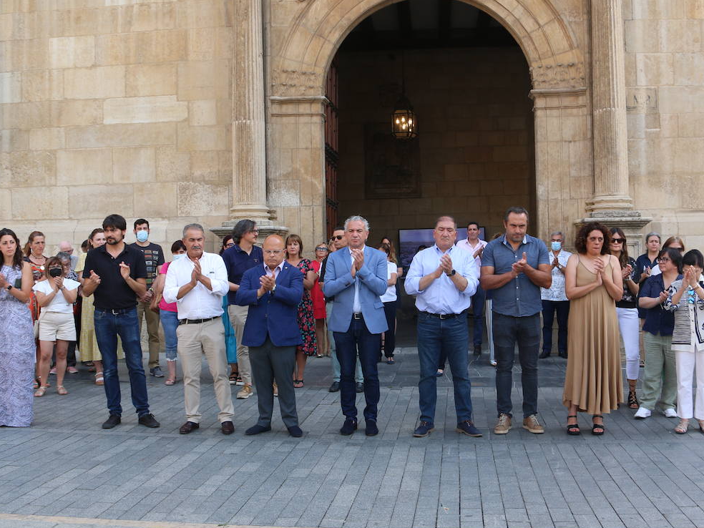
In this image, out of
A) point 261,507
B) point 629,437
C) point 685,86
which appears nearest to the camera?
point 261,507

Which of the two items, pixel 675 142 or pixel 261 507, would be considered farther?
pixel 675 142

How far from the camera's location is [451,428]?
7117mm

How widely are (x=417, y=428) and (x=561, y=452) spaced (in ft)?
4.17

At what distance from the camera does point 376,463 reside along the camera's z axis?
5946 millimetres

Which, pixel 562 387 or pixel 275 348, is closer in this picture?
pixel 275 348

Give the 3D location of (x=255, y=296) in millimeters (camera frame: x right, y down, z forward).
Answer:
(-836, 283, 6873)

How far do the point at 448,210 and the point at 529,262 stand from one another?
12.6 m

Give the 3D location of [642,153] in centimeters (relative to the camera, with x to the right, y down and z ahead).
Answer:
(446, -170, 1198)

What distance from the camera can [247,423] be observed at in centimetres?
746

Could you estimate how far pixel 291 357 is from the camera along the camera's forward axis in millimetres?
6974

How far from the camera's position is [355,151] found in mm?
19865

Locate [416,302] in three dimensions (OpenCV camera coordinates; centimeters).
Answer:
(57, 34, 695)

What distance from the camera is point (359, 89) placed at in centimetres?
1998

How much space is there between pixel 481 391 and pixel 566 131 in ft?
16.7

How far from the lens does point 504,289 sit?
6944mm

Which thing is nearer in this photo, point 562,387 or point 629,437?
point 629,437

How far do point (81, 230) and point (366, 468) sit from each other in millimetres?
8791

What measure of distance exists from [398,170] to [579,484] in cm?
1484

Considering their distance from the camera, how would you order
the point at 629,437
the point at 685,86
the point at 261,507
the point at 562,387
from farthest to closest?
the point at 685,86
the point at 562,387
the point at 629,437
the point at 261,507

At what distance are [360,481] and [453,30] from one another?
1476 cm

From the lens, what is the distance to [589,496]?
4.98m

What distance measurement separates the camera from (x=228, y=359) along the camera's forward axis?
982 centimetres
